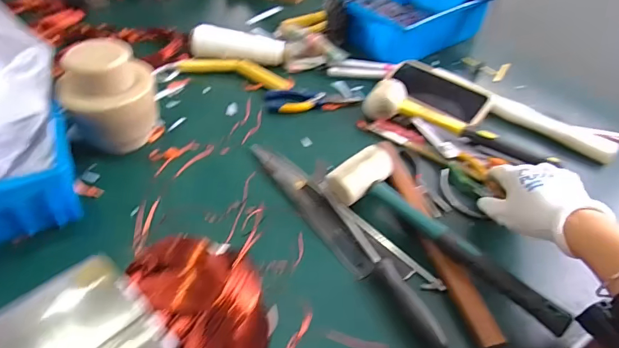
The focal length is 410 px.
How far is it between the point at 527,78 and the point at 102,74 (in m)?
1.296

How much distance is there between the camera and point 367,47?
2.553 ft

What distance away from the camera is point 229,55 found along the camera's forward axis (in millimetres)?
727

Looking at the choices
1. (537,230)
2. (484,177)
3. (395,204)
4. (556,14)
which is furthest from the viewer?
(556,14)

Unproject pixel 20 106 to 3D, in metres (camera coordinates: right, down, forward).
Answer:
(-0.323, -0.075, 0.464)

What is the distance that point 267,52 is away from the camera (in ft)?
2.385

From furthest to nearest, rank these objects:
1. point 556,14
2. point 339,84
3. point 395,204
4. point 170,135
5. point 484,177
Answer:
point 556,14
point 339,84
point 170,135
point 484,177
point 395,204

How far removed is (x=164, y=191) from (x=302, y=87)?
0.314m

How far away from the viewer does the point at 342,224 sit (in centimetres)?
48.2

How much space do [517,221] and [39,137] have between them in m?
0.520

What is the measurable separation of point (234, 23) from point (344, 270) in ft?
2.632

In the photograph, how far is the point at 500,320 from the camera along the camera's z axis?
0.426 metres

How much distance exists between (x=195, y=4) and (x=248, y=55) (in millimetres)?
375

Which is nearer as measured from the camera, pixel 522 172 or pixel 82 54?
pixel 522 172

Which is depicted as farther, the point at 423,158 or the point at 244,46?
the point at 244,46

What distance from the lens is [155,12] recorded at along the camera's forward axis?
3.214 feet

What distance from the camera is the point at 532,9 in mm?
1324

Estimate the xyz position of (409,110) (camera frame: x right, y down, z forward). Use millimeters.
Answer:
(149, -94, 616)

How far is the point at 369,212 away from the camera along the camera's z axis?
0.501 metres

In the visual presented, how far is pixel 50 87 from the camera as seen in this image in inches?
19.26

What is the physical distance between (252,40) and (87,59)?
0.979 feet

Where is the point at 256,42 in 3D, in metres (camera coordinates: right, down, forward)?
(-0.093, -0.231, 0.724)
